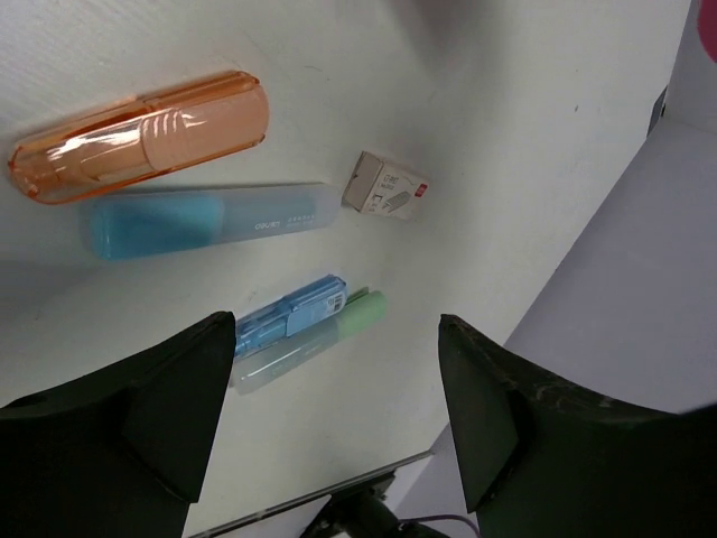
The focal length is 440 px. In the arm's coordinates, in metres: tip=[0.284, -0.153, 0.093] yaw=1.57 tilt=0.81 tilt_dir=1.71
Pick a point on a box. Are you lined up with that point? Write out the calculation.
Box: pixel (382, 189)
Where the gripper would land if it went straight down: (227, 239)
Error right in the image: about 0.093 m
Error up in the image: about -0.020 m (as if seen from straight overhead; perspective puts the point's pixel above the landing spot)
Image right, in the arm's axes = (cos(yaw), sin(yaw)) = (cos(1.57), sin(1.57)) = (0.001, 1.000)
Image up, in the arm's axes = (-sin(yaw), cos(yaw)) = (-1.000, 0.001)
Move = error right * image right + error up * image up = 0.093 * (0.001, 1.000) + (-0.020) * (-1.000, 0.001) = (0.020, 0.093) m
Goal = tip + move = (0.284, -0.153) + (0.020, 0.093) = (0.304, -0.060) m
Length of the move = sqrt(0.020^2 + 0.093^2) = 0.095 m
Lined up (within 0.02 m)? 0.095 >= 0.02, so no
